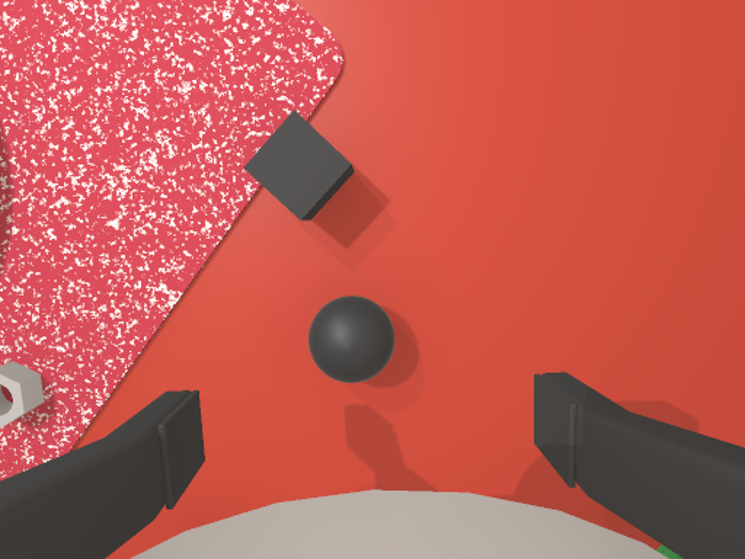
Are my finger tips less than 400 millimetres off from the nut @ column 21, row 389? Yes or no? Yes
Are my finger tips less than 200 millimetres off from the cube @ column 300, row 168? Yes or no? Yes
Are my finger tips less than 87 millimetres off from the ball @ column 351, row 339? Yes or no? Yes
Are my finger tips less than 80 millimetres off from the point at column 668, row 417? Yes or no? No
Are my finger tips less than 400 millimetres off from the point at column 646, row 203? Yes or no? Yes
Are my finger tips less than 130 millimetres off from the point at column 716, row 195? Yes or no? No
